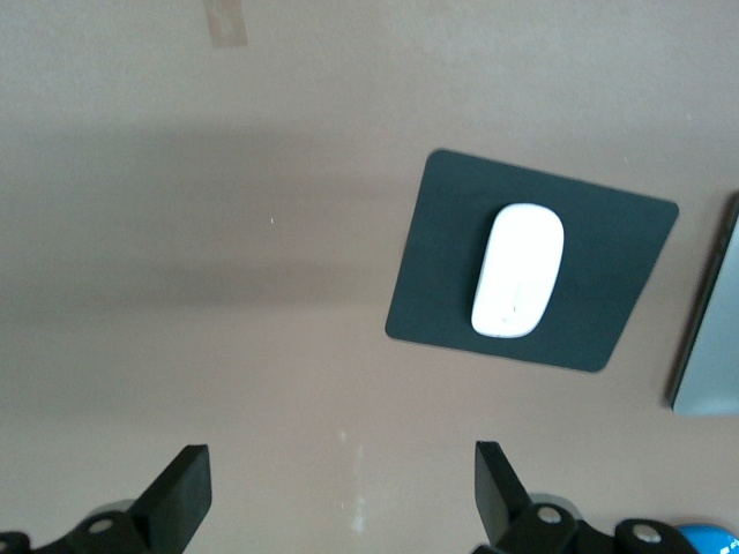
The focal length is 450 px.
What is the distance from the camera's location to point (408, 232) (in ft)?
1.151

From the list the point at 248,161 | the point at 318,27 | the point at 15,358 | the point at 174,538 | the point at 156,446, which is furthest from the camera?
the point at 156,446

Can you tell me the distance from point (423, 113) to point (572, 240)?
0.515 feet

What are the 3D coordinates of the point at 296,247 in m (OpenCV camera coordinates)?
(-0.060, -0.027, 0.352)

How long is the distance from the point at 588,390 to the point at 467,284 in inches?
6.50

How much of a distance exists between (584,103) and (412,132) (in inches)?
4.90

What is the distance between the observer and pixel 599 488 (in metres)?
0.465

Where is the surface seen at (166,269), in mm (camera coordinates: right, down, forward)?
(-164, -10, 355)

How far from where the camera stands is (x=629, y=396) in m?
0.420

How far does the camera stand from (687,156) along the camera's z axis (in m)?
0.335

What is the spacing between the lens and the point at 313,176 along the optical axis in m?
0.331

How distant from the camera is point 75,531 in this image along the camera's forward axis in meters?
0.102

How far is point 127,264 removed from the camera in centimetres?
35.3

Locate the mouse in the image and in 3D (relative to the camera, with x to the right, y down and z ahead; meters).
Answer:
[517,269], at (0.112, -0.010, 0.347)

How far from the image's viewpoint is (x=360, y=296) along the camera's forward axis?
1.215 ft

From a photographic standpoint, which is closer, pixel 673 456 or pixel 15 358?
pixel 15 358

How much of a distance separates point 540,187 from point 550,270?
65 mm

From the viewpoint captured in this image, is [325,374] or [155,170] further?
[325,374]
